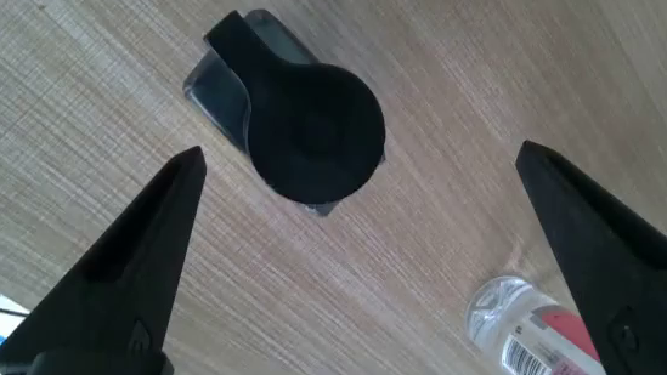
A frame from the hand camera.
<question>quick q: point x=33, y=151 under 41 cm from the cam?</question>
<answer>yep</answer>
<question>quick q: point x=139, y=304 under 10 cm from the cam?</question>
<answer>yep</answer>
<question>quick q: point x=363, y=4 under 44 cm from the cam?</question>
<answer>yep</answer>
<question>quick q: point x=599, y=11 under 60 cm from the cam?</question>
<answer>yep</answer>
